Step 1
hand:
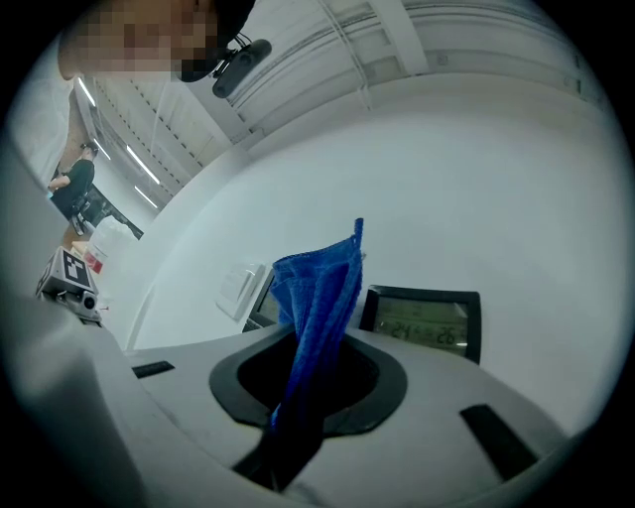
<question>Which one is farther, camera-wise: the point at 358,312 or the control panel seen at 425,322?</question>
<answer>The point at 358,312</answer>
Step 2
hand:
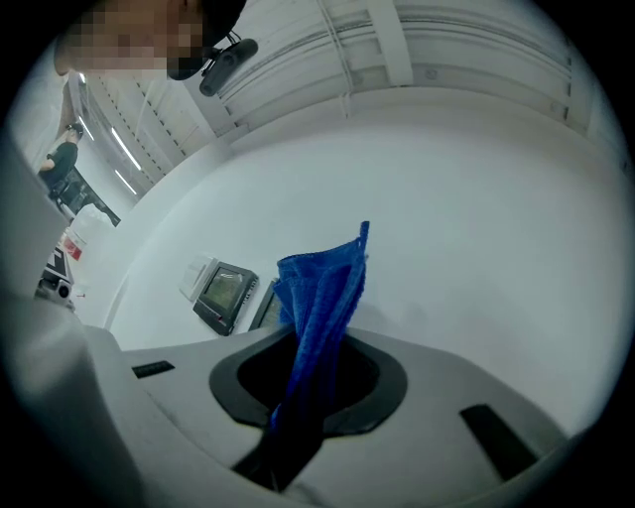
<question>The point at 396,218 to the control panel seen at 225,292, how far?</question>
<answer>22.7 cm</answer>
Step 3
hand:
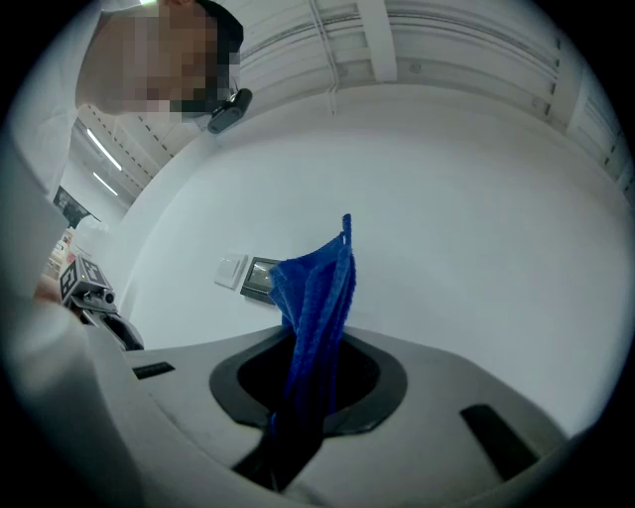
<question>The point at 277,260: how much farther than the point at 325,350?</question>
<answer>22.1 cm</answer>
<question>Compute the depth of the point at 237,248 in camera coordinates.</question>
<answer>36.1 cm</answer>
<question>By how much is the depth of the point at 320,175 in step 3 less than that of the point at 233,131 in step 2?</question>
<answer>76.2 cm</answer>
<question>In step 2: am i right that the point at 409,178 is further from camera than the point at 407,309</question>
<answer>Yes</answer>
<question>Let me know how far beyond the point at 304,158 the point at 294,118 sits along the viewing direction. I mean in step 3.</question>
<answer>32.0 cm</answer>
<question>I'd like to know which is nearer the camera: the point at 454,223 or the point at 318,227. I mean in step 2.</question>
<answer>The point at 454,223</answer>
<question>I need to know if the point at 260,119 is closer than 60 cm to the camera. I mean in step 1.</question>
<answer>No</answer>
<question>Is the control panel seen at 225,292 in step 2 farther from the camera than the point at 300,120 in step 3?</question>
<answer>No</answer>
